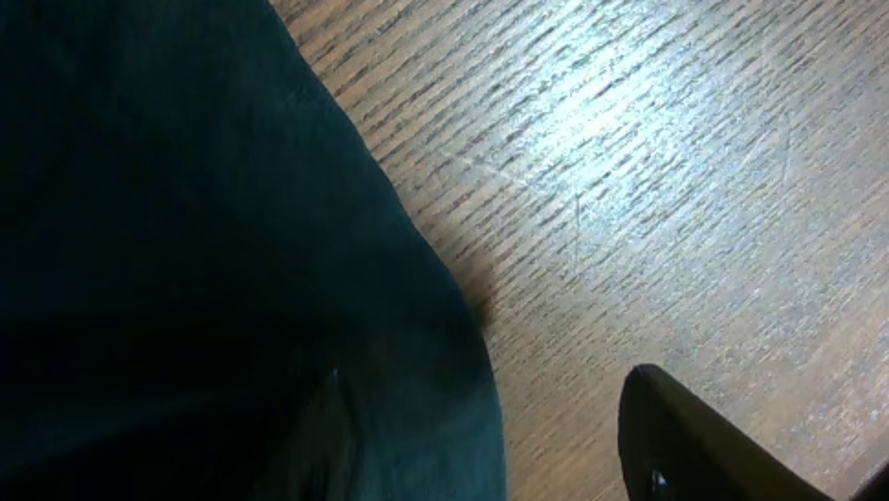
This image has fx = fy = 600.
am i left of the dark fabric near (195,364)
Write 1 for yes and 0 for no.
0
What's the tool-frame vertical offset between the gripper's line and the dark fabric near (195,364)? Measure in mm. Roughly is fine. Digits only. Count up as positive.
+16
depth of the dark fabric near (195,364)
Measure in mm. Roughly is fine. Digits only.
83
